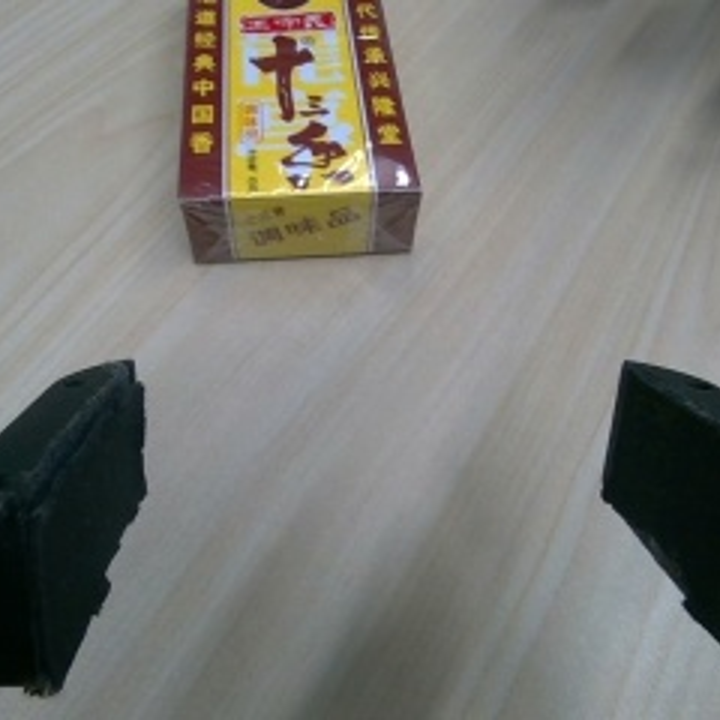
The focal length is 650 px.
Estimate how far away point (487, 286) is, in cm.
17.2
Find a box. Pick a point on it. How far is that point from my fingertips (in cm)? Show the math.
Where the fingertips would meet: at (377, 397), depth ~ 11.2 cm
Box: at (298, 127), depth ~ 16.9 cm
Ahead = object depth - fingertip depth = 16.9 - 11.2 = 5.7 cm
Right of the fingertips ~ -1.5 cm
Down from the fingertips ~ -6.7 cm
Straight-line distance = sqrt(ahead**2 + right**2 + down**2) = sqrt(5.7**2 + (-1.5)**2 + (-6.7)**2) = 8.9 cm
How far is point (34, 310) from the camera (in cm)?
17.0
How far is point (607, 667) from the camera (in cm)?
12.6
